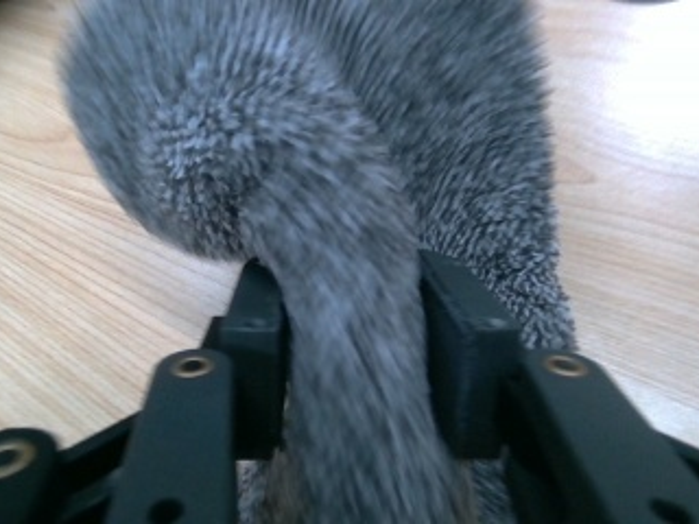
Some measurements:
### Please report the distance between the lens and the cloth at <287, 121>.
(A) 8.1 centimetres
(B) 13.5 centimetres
A

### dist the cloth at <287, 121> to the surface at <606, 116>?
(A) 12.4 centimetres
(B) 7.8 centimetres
A

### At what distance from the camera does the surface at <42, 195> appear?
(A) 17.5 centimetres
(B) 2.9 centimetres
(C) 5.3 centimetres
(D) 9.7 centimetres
A

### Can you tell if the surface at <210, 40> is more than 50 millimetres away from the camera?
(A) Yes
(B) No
A

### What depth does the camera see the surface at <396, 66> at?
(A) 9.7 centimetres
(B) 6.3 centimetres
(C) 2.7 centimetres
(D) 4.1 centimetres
A

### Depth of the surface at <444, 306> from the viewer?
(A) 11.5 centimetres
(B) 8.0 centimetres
B

